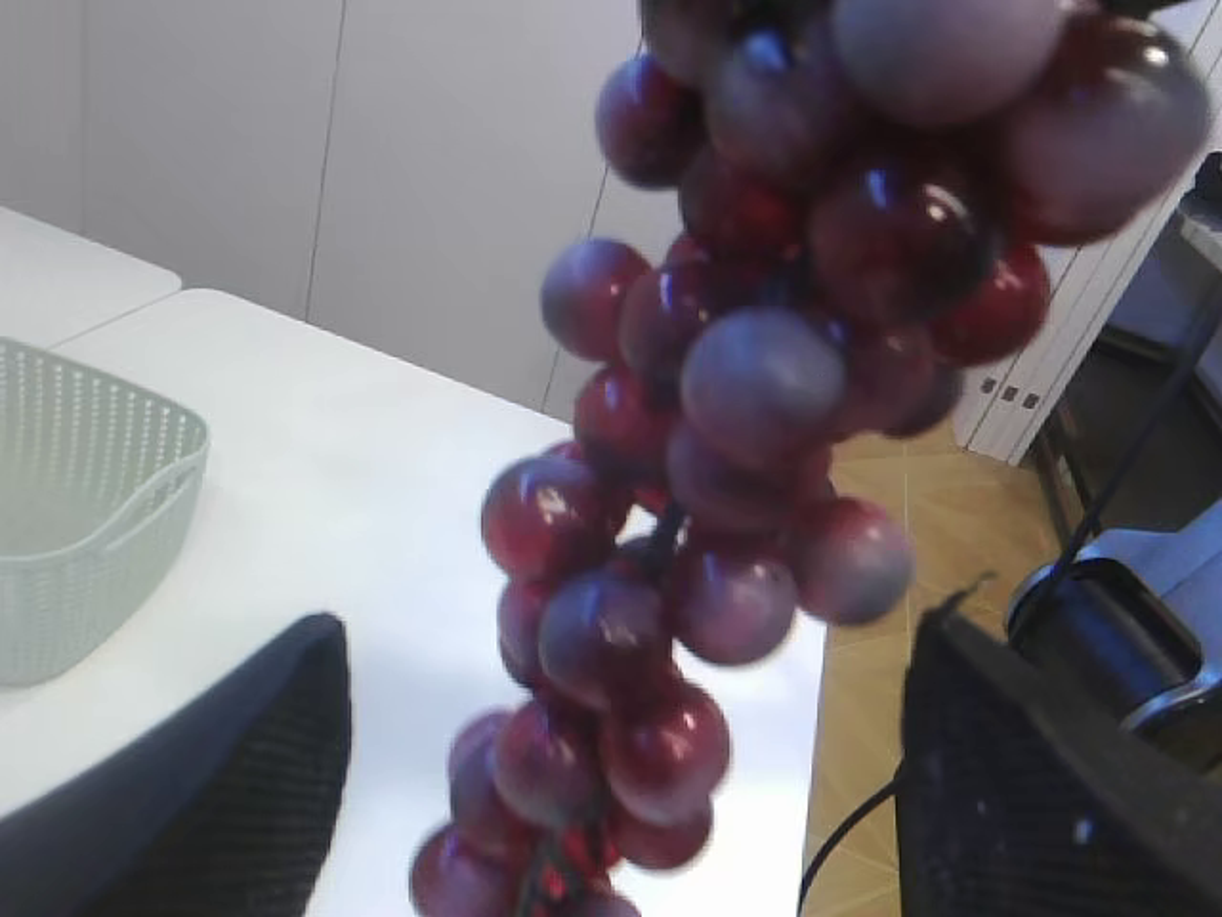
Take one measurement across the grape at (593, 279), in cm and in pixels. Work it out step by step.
Physical size ~ 1.6 cm
Edge pixels: (570, 349), (607, 241)
Size in pixels = sqrt((607 - 570)**2 + (349 - 241)**2) = 114 px
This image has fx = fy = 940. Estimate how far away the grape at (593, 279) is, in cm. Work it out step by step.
Depth = focal length * physical size / size in pixels = 940 * 1.6 / 114 = 13.2 cm
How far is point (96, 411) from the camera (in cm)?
50.1
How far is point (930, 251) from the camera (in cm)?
9.4
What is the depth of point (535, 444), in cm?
73.4
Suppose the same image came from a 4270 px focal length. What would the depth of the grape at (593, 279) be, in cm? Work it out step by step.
Depth = focal length * physical size / size in pixels = 4270 * 1.6 / 114 = 59.9 cm
